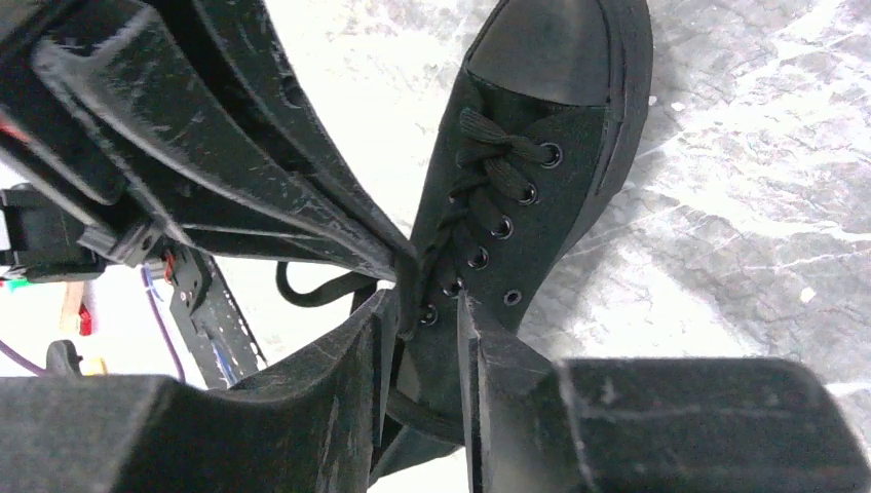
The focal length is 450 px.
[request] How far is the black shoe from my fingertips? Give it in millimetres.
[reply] Around 82 mm
